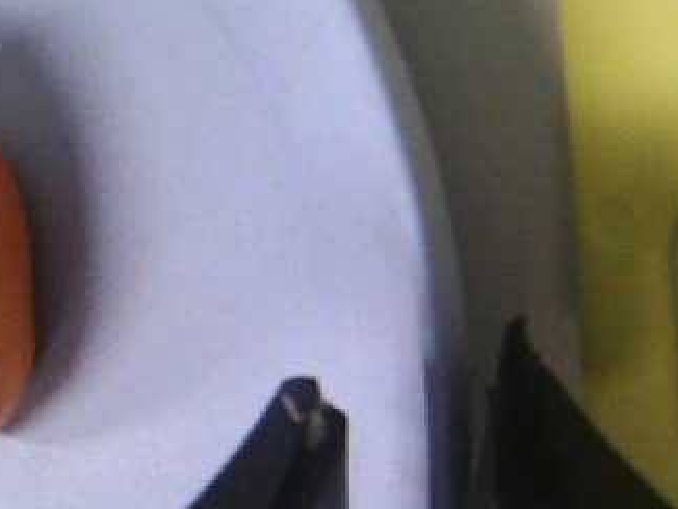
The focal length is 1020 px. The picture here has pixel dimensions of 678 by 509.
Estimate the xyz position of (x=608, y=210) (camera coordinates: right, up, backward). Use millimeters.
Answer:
(33, 5, -124)

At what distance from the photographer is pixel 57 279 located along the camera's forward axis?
186 millimetres

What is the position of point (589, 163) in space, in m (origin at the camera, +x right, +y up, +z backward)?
(0.031, 0.011, -0.124)

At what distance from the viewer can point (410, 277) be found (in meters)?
0.121

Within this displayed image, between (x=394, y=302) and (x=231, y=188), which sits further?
(x=231, y=188)

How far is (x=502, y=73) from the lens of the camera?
0.431 ft

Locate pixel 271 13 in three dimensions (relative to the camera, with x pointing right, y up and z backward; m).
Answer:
(-0.009, 0.033, -0.141)

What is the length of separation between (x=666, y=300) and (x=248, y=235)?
6.5 cm

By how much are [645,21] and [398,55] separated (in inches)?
1.28

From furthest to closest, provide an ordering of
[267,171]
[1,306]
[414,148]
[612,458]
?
[1,306], [267,171], [414,148], [612,458]

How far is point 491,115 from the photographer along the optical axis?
133 mm

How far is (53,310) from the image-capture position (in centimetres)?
18.8

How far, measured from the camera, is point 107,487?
0.183 m

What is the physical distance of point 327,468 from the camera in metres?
0.113

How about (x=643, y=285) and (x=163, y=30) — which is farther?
(x=163, y=30)

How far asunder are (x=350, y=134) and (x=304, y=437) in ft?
0.145

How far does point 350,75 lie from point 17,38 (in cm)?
8.1

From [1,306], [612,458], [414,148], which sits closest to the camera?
[612,458]

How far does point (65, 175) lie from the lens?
18.1 centimetres

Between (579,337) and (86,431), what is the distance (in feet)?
0.311

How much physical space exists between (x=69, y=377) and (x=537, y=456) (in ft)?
0.358

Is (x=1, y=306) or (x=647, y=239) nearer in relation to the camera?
(x=647, y=239)

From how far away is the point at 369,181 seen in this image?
130mm
